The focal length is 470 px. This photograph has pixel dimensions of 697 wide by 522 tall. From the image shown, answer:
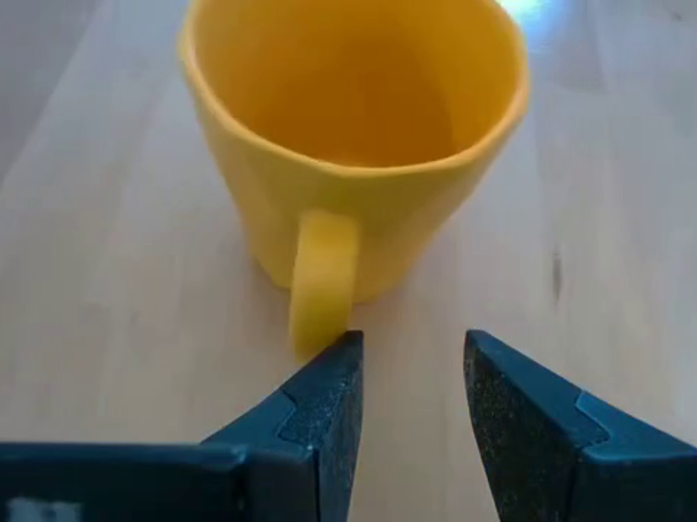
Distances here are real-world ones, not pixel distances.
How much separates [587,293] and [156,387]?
0.18 meters

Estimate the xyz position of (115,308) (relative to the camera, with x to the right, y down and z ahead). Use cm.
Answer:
(-8.9, 1.8, 18.2)

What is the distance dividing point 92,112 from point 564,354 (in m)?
0.24

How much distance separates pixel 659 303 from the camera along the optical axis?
206mm

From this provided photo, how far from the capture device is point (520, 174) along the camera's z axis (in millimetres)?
232

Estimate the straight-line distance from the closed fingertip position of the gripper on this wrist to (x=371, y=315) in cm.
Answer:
8.2

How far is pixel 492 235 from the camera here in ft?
0.70

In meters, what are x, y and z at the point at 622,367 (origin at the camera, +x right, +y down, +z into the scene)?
(0.115, 0.045, 0.191)

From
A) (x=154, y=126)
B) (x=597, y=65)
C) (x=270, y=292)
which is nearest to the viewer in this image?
(x=270, y=292)

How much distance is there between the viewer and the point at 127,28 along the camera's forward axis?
25.1 cm

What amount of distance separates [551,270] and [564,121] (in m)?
0.10

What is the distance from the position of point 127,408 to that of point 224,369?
3.5 cm

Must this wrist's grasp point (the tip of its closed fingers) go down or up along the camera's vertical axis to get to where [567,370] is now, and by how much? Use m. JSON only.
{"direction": "down", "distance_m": 0.025}

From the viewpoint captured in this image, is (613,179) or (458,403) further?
(613,179)

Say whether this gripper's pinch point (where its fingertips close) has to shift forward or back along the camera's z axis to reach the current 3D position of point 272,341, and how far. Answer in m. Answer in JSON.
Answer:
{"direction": "forward", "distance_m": 0.073}

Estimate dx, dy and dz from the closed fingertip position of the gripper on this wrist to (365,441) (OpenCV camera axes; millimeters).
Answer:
(-9, 45, 60)

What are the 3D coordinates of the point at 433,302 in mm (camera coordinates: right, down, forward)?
(36, 17, 196)

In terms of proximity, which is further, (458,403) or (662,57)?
(662,57)

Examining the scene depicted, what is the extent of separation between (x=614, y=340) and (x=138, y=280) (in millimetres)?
199

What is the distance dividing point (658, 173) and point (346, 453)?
0.25 m

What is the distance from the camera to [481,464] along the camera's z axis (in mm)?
168

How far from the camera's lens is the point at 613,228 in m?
0.22

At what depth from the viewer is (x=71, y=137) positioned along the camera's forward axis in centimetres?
21.6

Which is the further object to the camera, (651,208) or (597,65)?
(597,65)

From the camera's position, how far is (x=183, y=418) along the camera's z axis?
0.547 feet

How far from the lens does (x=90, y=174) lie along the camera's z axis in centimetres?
20.8

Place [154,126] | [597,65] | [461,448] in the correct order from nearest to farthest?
1. [461,448]
2. [154,126]
3. [597,65]
